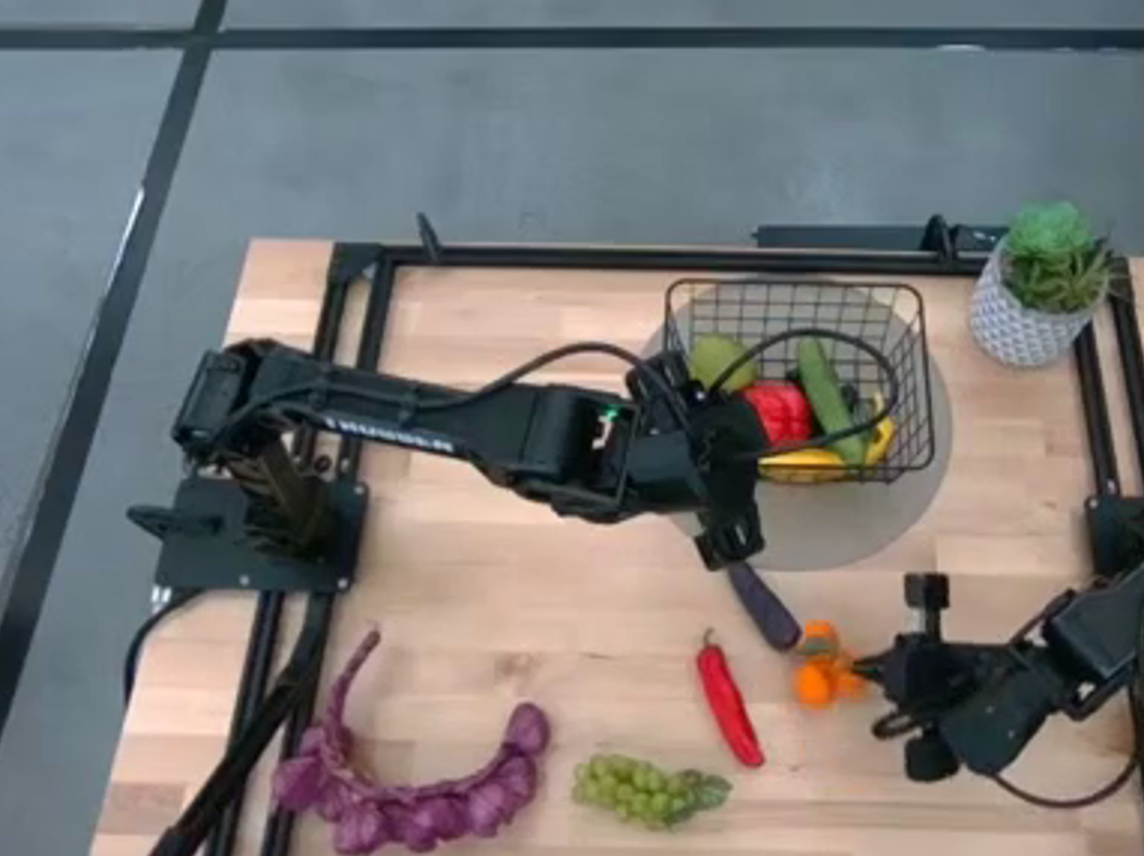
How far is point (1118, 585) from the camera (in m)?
0.737
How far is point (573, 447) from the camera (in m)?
0.635
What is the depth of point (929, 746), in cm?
84.5
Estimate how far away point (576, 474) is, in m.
0.634
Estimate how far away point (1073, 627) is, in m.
0.754
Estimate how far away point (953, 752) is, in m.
0.869
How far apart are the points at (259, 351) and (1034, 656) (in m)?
0.629
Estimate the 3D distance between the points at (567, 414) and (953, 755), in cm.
50.0
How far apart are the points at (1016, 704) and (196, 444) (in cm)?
62.6
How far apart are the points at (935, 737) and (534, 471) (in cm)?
46.1
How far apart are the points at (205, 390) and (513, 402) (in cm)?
23.0
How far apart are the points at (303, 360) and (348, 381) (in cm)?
3.4
